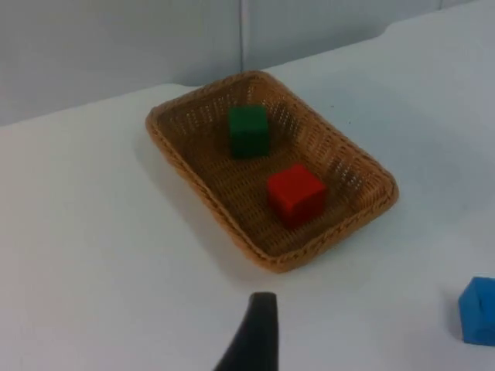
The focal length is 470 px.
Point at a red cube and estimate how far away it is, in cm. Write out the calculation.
Location: (295, 194)
Opposite edges: (280, 172), (314, 217)
Span in the image = sqrt((314 - 280)^2 + (217 - 172)^2) = 56 px
Actual span: about 6.8 cm
Depth = focal length * actual span / span in the image = 470 * 6.8 / 56 = 57.1 cm
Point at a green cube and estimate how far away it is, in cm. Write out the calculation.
Location: (249, 130)
Opposite edges: (246, 105), (250, 156)
Span in the image = sqrt((250 - 246)^2 + (156 - 105)^2) = 51 px
Actual span: about 6.8 cm
Depth = focal length * actual span / span in the image = 470 * 6.8 / 51 = 62.7 cm
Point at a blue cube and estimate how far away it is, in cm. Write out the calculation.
Location: (479, 310)
Opposite edges: (476, 277), (476, 344)
Span in the image = 344 - 277 = 67 px
Actual span: about 6.6 cm
Depth = focal length * actual span / span in the image = 470 * 6.6 / 67 = 46.3 cm
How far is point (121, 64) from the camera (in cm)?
70.1
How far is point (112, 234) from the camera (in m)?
0.57
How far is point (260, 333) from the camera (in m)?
0.09
